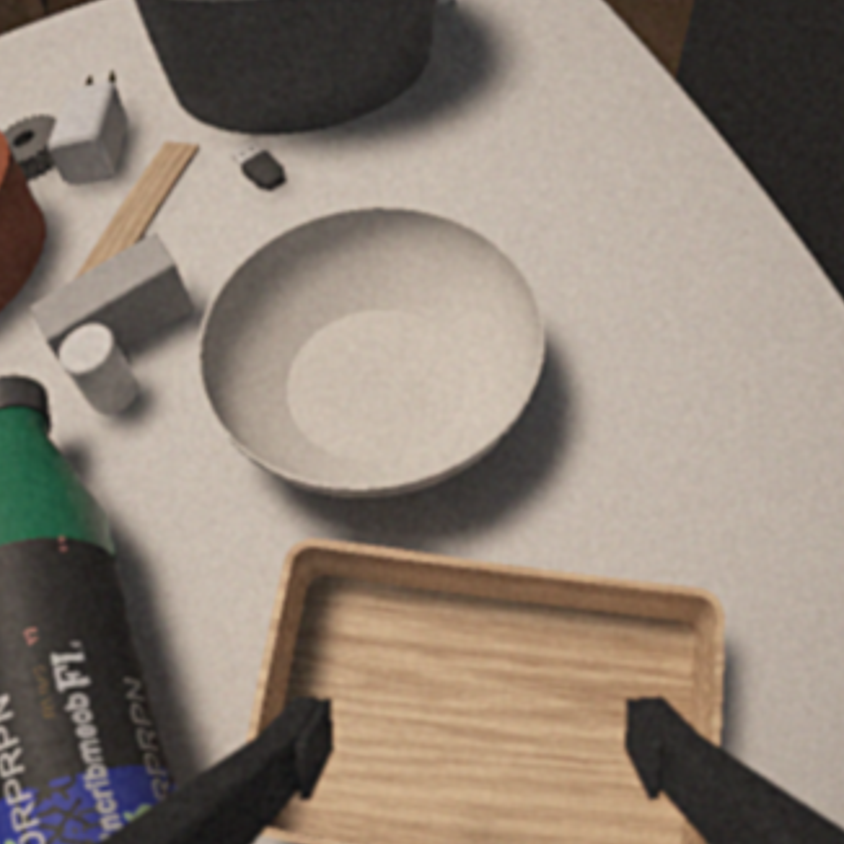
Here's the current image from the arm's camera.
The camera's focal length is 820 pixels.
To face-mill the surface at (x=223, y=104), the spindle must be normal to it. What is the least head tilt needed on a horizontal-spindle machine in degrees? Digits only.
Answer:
6
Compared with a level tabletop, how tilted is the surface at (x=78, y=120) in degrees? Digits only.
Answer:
1
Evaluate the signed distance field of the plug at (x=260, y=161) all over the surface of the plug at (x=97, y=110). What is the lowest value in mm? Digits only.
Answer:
59
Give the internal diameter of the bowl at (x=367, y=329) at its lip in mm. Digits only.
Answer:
116
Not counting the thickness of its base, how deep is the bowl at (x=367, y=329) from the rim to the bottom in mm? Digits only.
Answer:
32
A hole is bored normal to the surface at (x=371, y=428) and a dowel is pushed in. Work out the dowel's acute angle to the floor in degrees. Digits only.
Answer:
90
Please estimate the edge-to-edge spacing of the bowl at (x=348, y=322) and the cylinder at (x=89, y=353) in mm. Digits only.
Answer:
35
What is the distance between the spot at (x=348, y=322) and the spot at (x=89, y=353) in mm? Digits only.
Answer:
99
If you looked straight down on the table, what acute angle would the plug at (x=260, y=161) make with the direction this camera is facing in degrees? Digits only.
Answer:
35
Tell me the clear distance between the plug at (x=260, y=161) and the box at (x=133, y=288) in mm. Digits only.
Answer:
58
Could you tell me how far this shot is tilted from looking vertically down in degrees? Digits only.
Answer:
30
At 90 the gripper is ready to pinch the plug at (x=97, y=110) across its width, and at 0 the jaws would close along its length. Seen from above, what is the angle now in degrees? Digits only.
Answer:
83
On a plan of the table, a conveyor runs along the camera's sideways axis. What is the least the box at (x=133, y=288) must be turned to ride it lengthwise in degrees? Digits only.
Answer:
35
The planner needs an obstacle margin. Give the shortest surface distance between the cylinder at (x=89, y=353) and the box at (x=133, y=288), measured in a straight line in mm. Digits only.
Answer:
4
